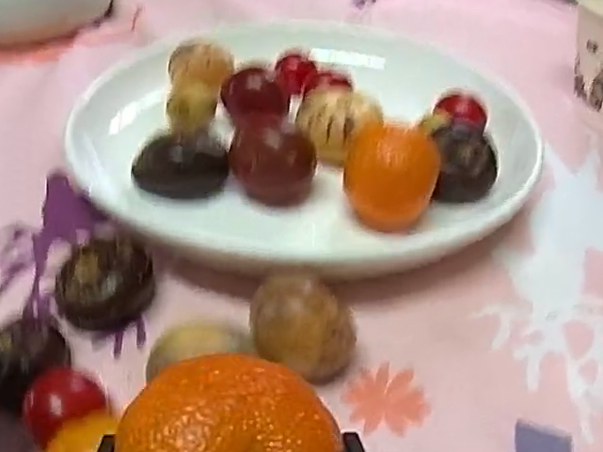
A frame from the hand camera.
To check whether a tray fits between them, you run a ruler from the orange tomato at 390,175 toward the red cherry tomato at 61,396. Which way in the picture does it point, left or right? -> left
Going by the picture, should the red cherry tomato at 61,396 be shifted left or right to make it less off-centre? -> right
